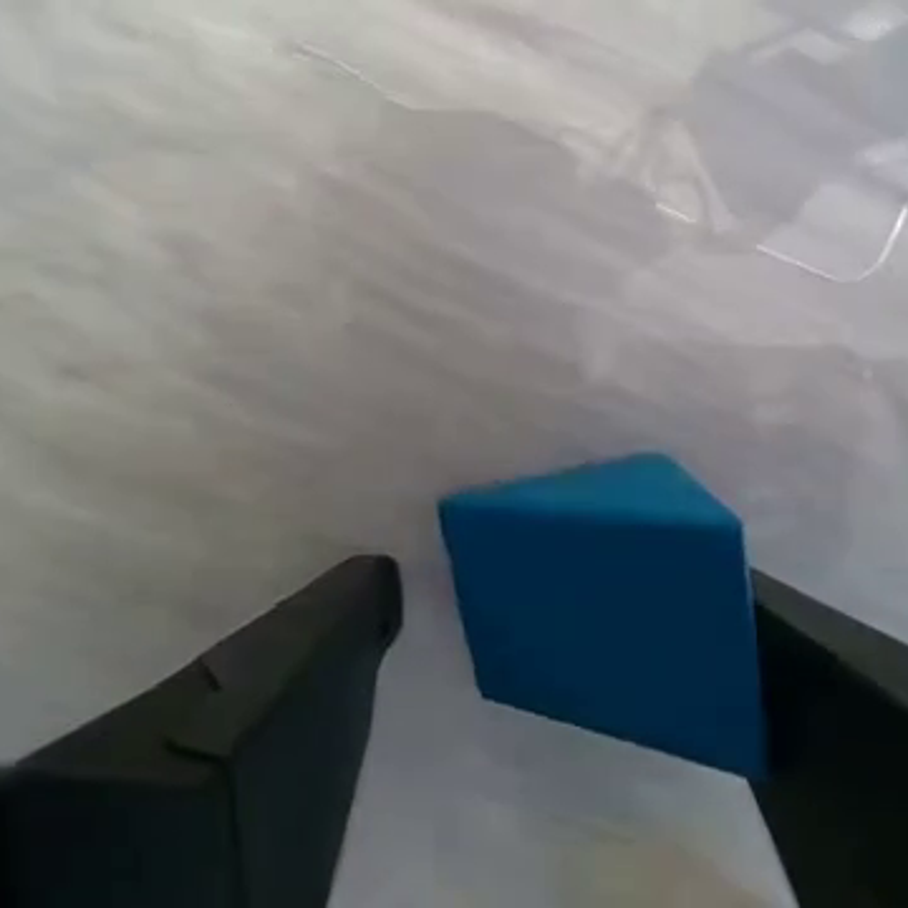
The blue block at (601, 614) lies roughly 23mm from the fingertips.
